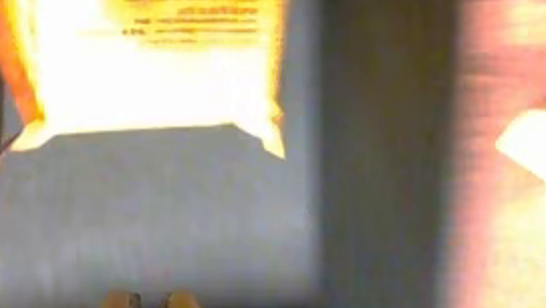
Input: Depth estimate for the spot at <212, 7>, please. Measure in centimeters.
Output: About 13.9cm.
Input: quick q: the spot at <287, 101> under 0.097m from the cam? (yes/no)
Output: no
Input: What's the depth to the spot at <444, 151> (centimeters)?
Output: That's 10.9cm.
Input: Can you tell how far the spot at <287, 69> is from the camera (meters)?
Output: The depth is 0.176m.
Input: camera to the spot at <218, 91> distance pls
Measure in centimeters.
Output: 14.8cm from the camera.
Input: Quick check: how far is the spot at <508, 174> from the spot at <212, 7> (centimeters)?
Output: It's about 10.9cm.
